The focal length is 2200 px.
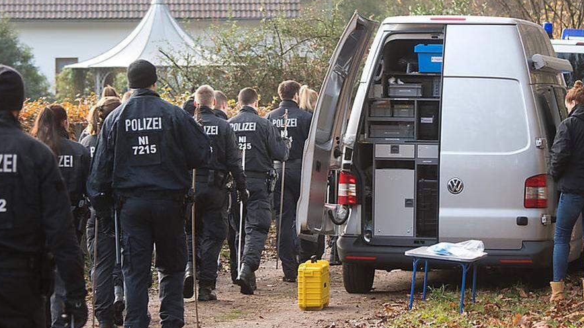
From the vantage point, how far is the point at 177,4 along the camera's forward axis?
7725 centimetres

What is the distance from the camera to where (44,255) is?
10790mm

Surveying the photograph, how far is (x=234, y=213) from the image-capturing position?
78.1 feet

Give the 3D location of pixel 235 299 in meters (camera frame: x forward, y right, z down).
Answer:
(21.49, -0.55, 1.32)

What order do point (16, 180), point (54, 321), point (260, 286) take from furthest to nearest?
point (260, 286), point (54, 321), point (16, 180)

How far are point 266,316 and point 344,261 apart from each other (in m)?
1.13

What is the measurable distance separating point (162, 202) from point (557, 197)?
229 inches

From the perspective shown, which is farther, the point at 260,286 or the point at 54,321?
the point at 260,286

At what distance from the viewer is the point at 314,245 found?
2555cm

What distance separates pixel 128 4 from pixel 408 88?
5916 cm

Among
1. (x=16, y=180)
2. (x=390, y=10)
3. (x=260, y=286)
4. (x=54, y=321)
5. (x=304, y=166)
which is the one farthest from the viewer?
(x=390, y=10)

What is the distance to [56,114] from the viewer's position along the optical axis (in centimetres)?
1588

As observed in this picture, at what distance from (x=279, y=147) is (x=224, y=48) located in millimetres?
20399

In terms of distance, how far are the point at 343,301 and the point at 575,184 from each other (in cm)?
298

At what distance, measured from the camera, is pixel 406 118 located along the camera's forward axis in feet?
67.6

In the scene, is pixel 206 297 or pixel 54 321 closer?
pixel 54 321

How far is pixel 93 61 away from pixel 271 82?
20.8 feet

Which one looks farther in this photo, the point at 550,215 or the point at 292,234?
the point at 292,234

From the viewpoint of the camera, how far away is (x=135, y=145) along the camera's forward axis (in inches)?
592

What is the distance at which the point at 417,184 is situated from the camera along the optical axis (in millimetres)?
20062

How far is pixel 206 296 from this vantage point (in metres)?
21.1

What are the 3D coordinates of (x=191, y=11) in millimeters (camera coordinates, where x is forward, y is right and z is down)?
(76550, -3500, -5291)

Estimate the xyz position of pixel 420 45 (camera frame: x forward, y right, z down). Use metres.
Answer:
(20.99, 1.23, -1.13)
